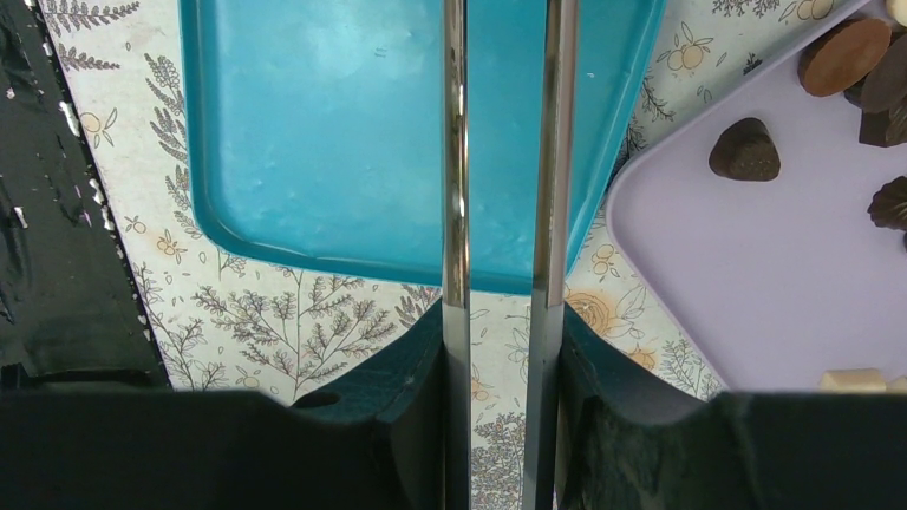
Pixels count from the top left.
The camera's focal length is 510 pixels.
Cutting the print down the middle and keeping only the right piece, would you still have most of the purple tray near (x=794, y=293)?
Yes.
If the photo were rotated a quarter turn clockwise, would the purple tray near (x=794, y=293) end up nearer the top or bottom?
Bottom.
